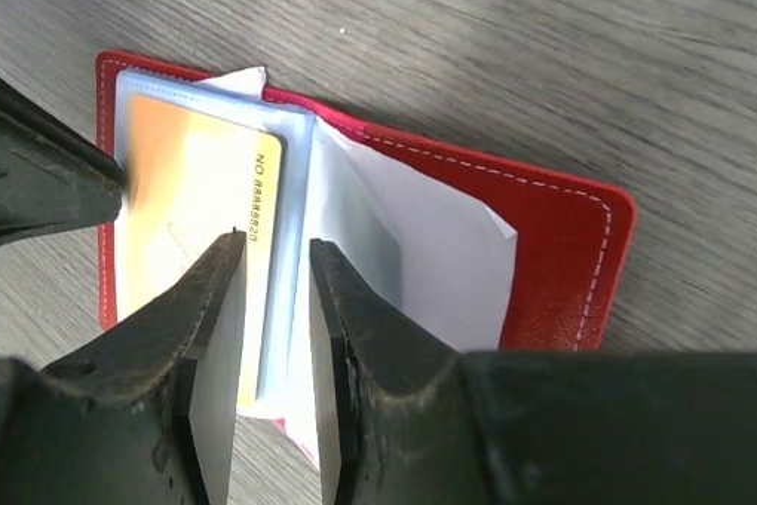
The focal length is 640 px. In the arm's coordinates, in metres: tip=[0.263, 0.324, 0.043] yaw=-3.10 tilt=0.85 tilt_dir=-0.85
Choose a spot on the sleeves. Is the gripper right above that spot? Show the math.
Sleeves: pixel (349, 226)
Going straight down, the gripper lands at: (335, 217)
Gap right in the image ~ 0.011 m
Gap up in the image ~ 0.003 m
Image right, in the arm's axes = (cos(yaw), sin(yaw)) = (cos(-3.10), sin(-3.10)) = (-0.999, -0.042)
Image up, in the arm's axes = (-sin(yaw), cos(yaw)) = (0.042, -0.999)
Move = gap right * image right + gap up * image up = 0.011 * (-0.999, -0.042) + 0.003 * (0.042, -0.999) = (-0.011, -0.003) m
Target = tip + move = (0.263, 0.324) + (-0.011, -0.003) = (0.252, 0.321) m
Length of the move = sqrt((-0.011)**2 + (-0.003)**2) = 0.011 m
Lined up (within 0.02 m)? 0.011 < 0.02, so yes
